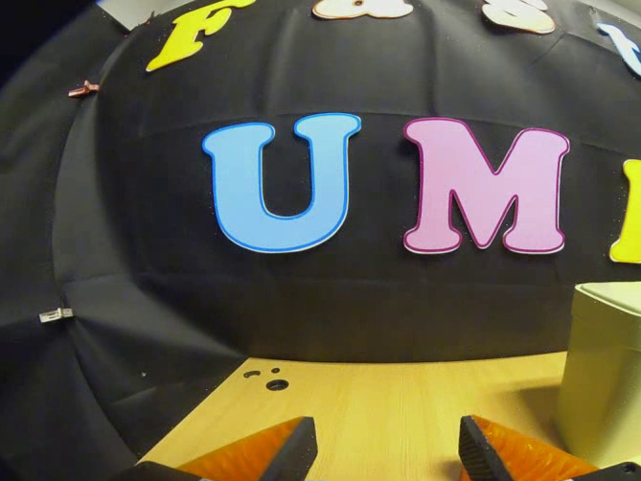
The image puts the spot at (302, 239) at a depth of 0.616 m.
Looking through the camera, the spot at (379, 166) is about 0.583 m away.
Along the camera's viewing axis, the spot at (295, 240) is 0.619 m out.
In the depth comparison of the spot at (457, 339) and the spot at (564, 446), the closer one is the spot at (564, 446).
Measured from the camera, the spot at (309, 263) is 0.636 m away.
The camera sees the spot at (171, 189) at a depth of 0.668 m.
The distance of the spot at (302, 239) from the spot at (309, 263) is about 0.061 m.
